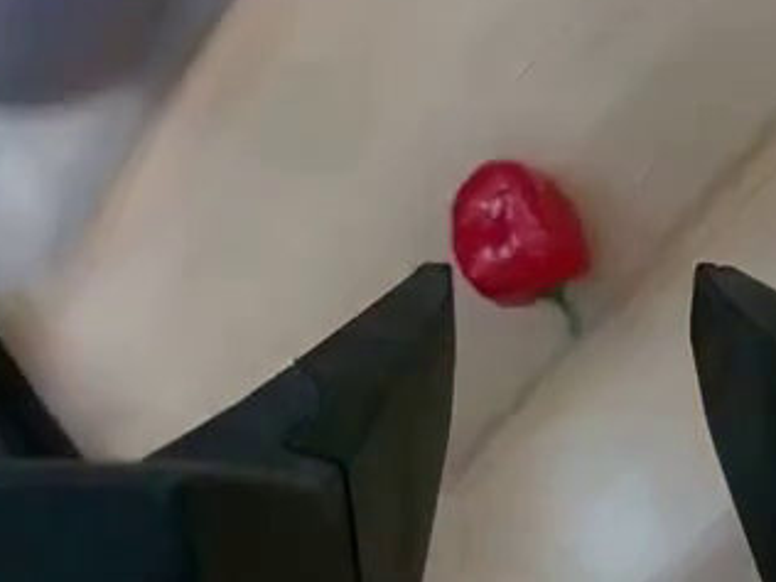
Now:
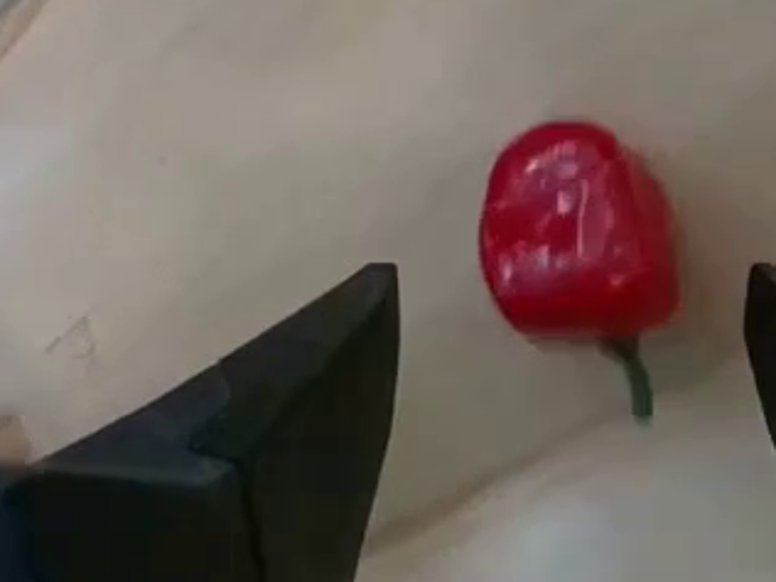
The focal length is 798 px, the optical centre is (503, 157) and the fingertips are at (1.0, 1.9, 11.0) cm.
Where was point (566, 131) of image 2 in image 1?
[496, 168]
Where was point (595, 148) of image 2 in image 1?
[511, 176]
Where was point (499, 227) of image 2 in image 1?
[464, 236]
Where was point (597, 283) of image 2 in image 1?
[532, 260]
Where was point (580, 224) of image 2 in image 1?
[514, 226]
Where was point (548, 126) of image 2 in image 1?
[485, 167]
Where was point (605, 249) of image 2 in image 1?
[533, 238]
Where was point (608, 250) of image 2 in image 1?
[536, 238]
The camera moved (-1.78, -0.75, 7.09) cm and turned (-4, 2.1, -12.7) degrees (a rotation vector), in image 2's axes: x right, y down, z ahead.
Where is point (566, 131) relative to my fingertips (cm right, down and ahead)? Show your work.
In image 1: (496, 168)
Lens distortion: small
Without the rotation = (496, 168) rotated by (4, -2.1, 12.7) degrees = (471, 108)
Disparity in x = 471 − 566 = -95 px
Pixels from centre = 471 − 503 = -32 px
Depth = (focal length × move right − pixels from centre × move ahead) / disparity = (798 × (-1.78) − (-32) × 7.09) / (-95) = (-1420.44 − (-226.88)) / (-95) = -1193.56 / (-95) = 12.6 cm
Right of the camera = (x − centre x) × depth / focal length = (566 − 503) × 12.6 / 798 = 1.0 cm
Down from the camera = (y − centre y) × depth / focal length = (131 − 157) × 12.6 / 798 = -0.4 cm
From the fingertips = (right, down, depth) − fingertips = (1.0, -0.4, 12.6) − (1.0, 1.9, 11.0) = (0.0, -2.3, 1.6) cm
If I closed now, would that point be between the fingertips? no
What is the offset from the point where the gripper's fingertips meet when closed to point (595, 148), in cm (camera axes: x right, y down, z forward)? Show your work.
In image 1: (511, 176)
Lens distortion: small
Without the rotation = (511, 176) rotated by (4, -2.1, 12.7) degrees = (484, 119)
Disparity in x = 484 − 595 = -111 px
Pixels from centre = 484 − 503 = -19 px
Depth = (focal length × move right − pixels from centre × move ahead) / disparity = (798 × (-1.78) − (-19) × 7.09) / (-111) = (-1420.44 − (-134.71)) / (-111) = -1285.73 / (-111) = 11.6 cm
Right of the camera = (x − centre x) × depth / focal length = (595 − 503) × 11.6 / 798 = 1.3 cm
Down from the camera = (y − centre y) × depth / focal length = (148 − 157) × 11.6 / 798 = -0.1 cm
From the fingertips = (right, down, depth) − fingertips = (1.3, -0.1, 11.6) − (1.0, 1.9, 11.0) = (0.3, -2.0, 0.6) cm
If I closed now, would that point be between the fingertips? maybe
